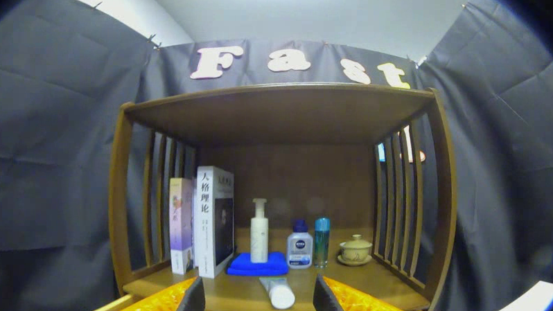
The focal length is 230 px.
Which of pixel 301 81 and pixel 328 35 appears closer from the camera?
pixel 301 81

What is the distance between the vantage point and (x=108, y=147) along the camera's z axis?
0.78 m

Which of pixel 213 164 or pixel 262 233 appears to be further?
pixel 213 164

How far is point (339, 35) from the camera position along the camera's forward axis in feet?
6.00

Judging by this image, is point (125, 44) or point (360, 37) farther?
point (360, 37)

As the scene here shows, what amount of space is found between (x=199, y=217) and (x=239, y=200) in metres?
0.21

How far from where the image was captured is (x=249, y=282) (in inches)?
14.46

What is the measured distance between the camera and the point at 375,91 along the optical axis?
0.32 meters

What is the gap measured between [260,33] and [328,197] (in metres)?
2.11

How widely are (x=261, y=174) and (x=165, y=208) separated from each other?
28.2 cm

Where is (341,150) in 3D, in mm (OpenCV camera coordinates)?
(186, -20, 630)

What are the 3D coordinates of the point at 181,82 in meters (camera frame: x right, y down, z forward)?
(-0.500, -0.473, 1.103)

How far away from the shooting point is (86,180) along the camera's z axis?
65.5 centimetres

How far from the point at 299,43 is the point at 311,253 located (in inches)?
54.57

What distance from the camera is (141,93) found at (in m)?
1.02

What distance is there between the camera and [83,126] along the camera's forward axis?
700 millimetres

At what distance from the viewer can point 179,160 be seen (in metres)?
0.54

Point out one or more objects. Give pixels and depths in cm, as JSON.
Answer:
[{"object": "small lotion bottle", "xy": [299, 245], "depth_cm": 46.8}, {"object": "white tube", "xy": [278, 292], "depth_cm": 27.8}, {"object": "saucer", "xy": [355, 263], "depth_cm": 45.2}, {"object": "wooden cabinet", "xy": [441, 195], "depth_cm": 27.6}, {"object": "countertop", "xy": [243, 299], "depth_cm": 29.3}, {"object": "folded blue cloth", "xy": [257, 267], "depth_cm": 42.0}]
